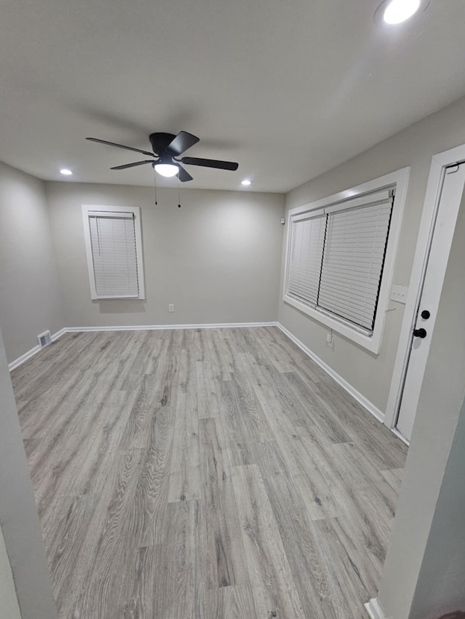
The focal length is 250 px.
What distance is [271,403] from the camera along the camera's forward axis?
7.86 ft

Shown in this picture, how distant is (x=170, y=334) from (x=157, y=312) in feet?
1.65

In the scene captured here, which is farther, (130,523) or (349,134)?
(349,134)

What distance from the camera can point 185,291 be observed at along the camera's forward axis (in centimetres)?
444

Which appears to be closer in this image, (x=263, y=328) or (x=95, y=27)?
(x=95, y=27)

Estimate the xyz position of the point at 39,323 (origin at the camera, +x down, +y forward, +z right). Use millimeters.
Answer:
(198, 3562, -2796)

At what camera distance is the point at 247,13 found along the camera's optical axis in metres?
1.01

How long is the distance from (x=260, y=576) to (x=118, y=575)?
0.65 m

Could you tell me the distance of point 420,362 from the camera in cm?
187

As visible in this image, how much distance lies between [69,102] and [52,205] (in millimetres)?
2775

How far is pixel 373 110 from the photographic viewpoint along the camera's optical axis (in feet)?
5.45

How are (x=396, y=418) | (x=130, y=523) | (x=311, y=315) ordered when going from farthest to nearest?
(x=311, y=315) > (x=396, y=418) > (x=130, y=523)

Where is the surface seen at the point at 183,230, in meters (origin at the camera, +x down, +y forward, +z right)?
(-1.34, 4.16, -0.83)

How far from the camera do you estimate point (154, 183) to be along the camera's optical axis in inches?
148

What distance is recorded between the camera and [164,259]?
13.9ft

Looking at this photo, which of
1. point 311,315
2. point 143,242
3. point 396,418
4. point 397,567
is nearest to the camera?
point 397,567

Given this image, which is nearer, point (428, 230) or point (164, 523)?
point (164, 523)

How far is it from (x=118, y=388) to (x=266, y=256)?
3155 millimetres

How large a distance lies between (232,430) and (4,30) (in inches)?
104

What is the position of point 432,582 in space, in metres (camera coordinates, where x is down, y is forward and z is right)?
(0.92, 0.84, 0.67)

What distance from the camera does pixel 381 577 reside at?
1020 mm

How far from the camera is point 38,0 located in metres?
0.96

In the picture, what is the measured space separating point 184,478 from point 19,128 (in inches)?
116
